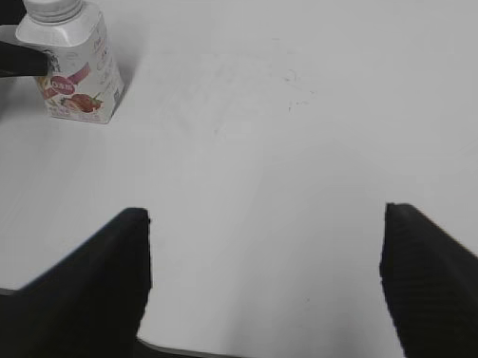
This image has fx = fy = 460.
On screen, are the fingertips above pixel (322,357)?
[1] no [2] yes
[2] yes
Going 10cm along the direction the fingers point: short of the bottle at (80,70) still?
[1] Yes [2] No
[1] Yes
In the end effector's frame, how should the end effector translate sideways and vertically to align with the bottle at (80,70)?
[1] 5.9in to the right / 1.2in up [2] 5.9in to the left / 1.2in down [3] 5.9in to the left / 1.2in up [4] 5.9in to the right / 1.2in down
[2] 5.9in to the left / 1.2in down
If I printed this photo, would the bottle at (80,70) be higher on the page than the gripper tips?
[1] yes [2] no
[1] yes
